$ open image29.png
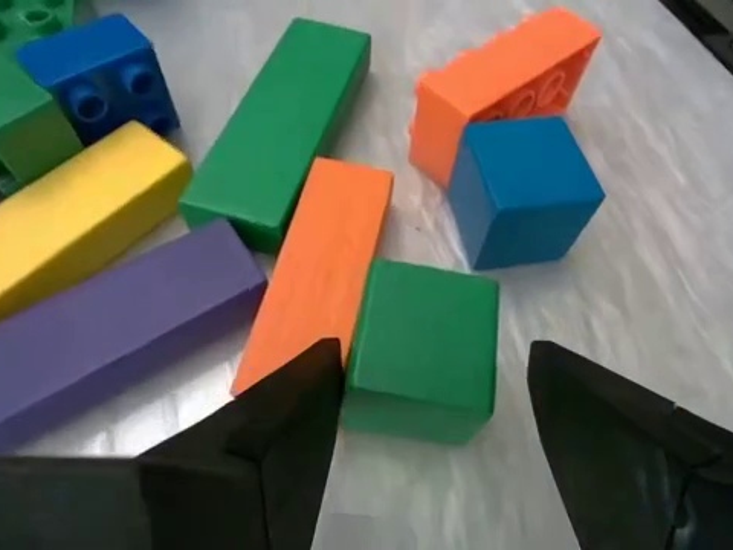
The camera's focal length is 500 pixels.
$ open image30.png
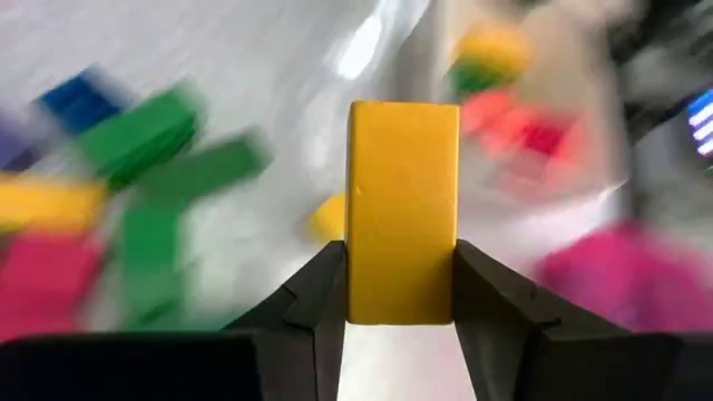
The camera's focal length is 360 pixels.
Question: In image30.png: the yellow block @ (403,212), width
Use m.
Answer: Probably around 0.031 meters.

